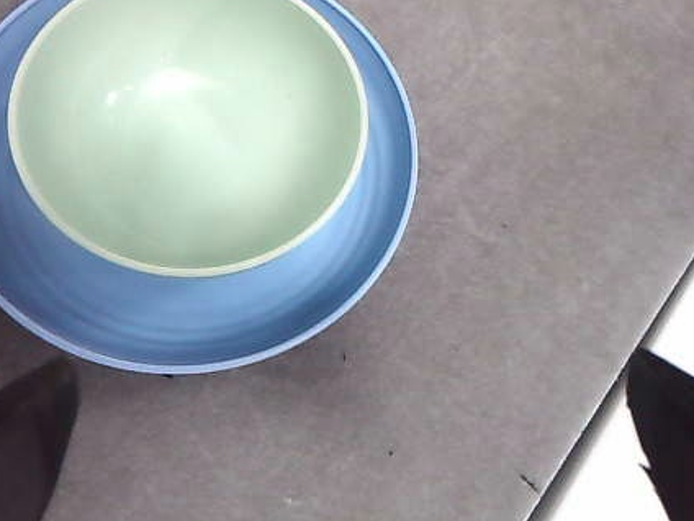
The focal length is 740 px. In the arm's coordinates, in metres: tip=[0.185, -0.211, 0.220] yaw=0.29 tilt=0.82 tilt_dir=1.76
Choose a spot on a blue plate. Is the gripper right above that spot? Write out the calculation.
Blue plate: at (126, 318)
Going straight down, the gripper lands at: (309, 485)
Error right in the image: about -0.074 m
Error up in the image: about 0.057 m
Image right, in the arm's axes = (cos(yaw), sin(yaw)) = (cos(0.29), sin(0.29)) = (0.958, 0.286)
Image up, in the arm's axes = (-sin(yaw), cos(yaw)) = (-0.286, 0.958)
Move = error right * image right + error up * image up = -0.074 * (0.958, 0.286) + 0.057 * (-0.286, 0.958) = (-0.087, 0.033) m
New position = tip + move = (0.185, -0.211) + (-0.087, 0.033) = (0.098, -0.178) m
Length of the move = sqrt((-0.087)^2 + 0.033^2) = 0.093 m
Lined up (within 0.02 m)? 0.093 >= 0.02, so no
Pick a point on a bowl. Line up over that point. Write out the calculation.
Bowl: at (189, 112)
Going straight down, the gripper lands at: (309, 485)
Error right in the image: about -0.061 m
Error up in the image: about 0.159 m
Image right, in the arm's axes = (cos(yaw), sin(yaw)) = (cos(0.29), sin(0.29)) = (0.958, 0.286)
Image up, in the arm's axes = (-sin(yaw), cos(yaw)) = (-0.286, 0.958)
Move = error right * image right + error up * image up = -0.061 * (0.958, 0.286) + 0.159 * (-0.286, 0.958) = (-0.104, 0.135) m
New position = tip + move = (0.185, -0.211) + (-0.104, 0.135) = (0.081, -0.076) m
Length of the move = sqrt((-0.104)^2 + 0.135^2) = 0.170 m
Lined up before the move (within 0.02 m)? 0.170 >= 0.02, so no
